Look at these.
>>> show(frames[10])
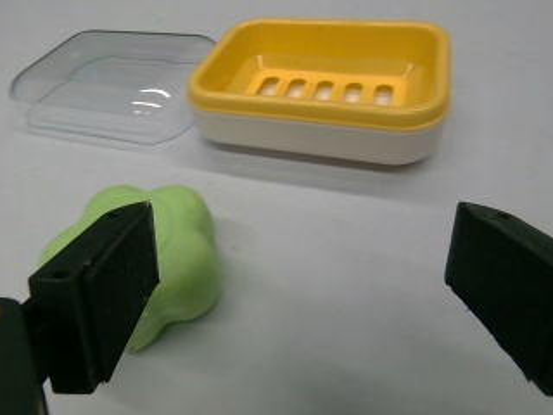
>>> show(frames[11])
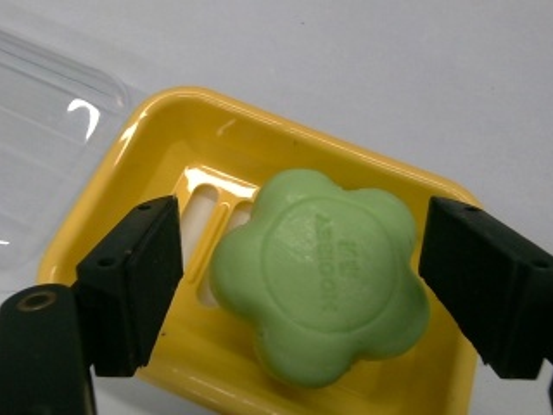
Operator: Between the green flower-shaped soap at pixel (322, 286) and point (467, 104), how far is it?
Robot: 137 mm
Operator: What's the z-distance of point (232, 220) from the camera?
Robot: 147 mm
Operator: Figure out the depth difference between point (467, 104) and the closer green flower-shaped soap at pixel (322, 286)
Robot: 84 mm
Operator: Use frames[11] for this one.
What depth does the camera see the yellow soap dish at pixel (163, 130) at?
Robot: 136 mm
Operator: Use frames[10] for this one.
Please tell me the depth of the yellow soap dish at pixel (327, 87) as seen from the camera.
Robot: 233 mm
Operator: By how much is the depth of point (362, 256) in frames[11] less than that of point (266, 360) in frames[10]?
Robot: 27 mm
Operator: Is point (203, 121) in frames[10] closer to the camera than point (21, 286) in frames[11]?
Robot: no
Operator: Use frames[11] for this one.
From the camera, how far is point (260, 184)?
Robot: 150 mm
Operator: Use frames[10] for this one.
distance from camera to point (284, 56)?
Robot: 242 mm
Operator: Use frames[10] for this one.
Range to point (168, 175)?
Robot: 202 mm
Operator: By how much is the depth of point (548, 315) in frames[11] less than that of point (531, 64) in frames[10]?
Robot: 172 mm
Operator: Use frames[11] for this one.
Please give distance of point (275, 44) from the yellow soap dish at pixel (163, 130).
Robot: 86 mm
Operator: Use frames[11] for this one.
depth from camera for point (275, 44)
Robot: 188 mm
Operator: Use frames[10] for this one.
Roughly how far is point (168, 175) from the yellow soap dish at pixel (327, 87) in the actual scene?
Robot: 111 mm
